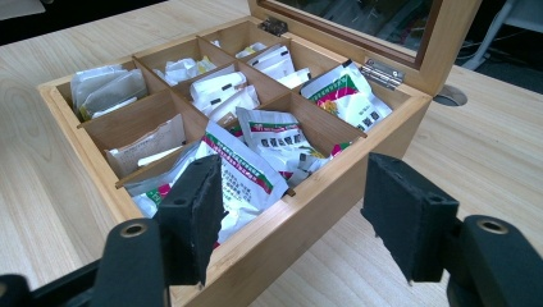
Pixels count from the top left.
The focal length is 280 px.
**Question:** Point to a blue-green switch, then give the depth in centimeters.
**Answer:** I can't spot any blue-green switch.

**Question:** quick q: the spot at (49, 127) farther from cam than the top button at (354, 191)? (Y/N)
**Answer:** The camera can't see the top button from here.

**Question:** Find any box wall and give the pixel.
**Answer:** (333, 192)

**Question:** How much more depth does the spot at (200, 56) have than the spot at (19, 292)? (Unit: centimeters) A rough figure will do. Tell me briefly.
**Answer:** It's 25 centimeters deeper.

